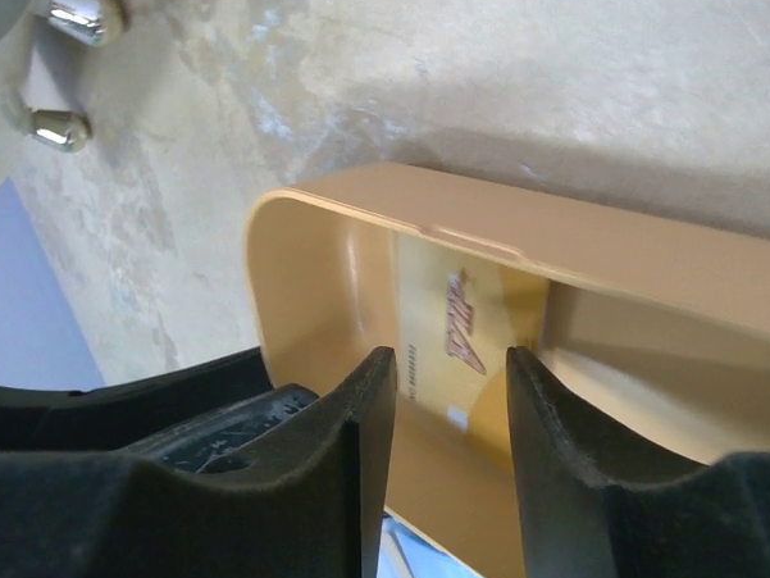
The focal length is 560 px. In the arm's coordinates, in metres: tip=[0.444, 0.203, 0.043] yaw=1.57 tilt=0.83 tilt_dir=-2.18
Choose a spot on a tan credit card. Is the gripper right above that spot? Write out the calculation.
Tan credit card: at (470, 301)
Going straight down, the gripper lands at: (485, 334)
Error right in the image: about -0.005 m
Error up in the image: about 0.009 m
Image right, in the arm's axes = (cos(yaw), sin(yaw)) = (cos(1.57), sin(1.57)) = (0.001, 1.000)
Image up, in the arm's axes = (-sin(yaw), cos(yaw)) = (-1.000, 0.001)
Move = error right * image right + error up * image up = -0.005 * (0.001, 1.000) + 0.009 * (-1.000, 0.001) = (-0.009, -0.005) m
Target = tip + move = (0.444, 0.203) + (-0.009, -0.005) = (0.435, 0.198) m
Distance to move = sqrt((-0.009)^2 + (-0.005)^2) = 0.010 m
Lined up (within 0.02 m)? 0.010 < 0.02, so yes
